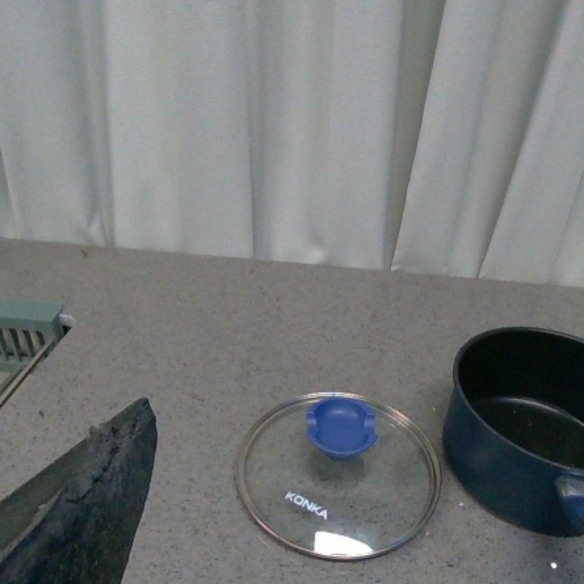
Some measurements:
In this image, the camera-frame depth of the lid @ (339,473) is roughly 44 cm.
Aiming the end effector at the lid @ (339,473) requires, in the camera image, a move down.
